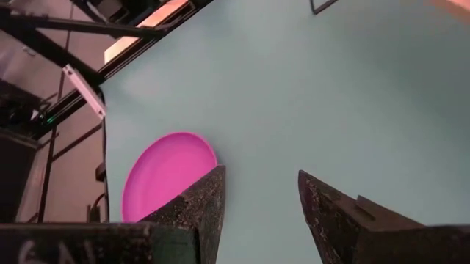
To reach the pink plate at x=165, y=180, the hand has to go left.
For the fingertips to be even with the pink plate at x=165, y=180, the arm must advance 271 mm.
